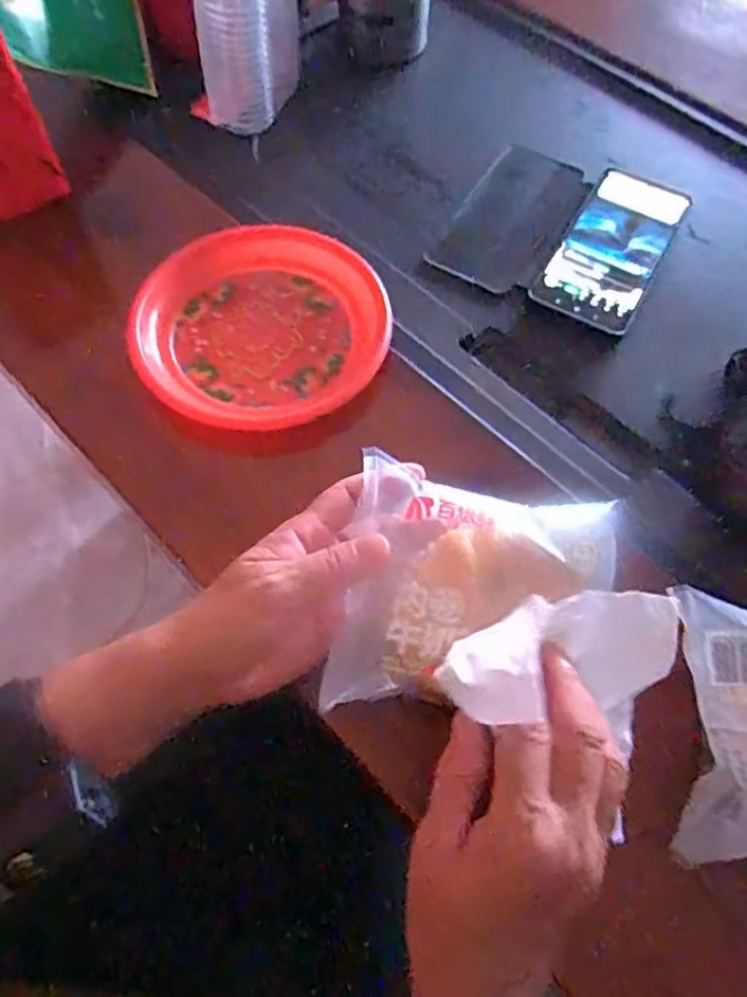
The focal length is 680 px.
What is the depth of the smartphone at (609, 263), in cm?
52.9
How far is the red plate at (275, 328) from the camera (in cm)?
46.7
